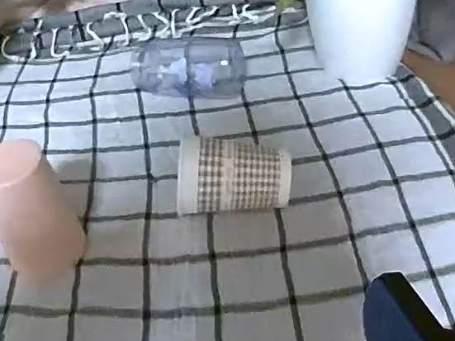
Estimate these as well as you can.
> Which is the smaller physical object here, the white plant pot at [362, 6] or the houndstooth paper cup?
The houndstooth paper cup
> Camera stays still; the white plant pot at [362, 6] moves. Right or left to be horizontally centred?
Left
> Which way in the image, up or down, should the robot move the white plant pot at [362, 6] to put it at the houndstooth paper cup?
Down
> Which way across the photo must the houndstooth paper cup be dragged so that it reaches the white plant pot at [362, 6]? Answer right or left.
Right
